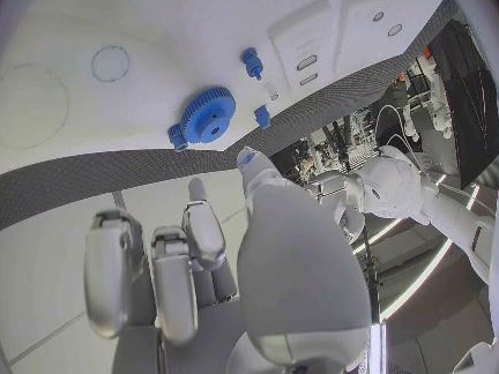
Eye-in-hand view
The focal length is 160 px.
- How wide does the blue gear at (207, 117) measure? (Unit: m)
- 0.058 m
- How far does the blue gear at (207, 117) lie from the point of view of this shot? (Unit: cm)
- 14.0 cm
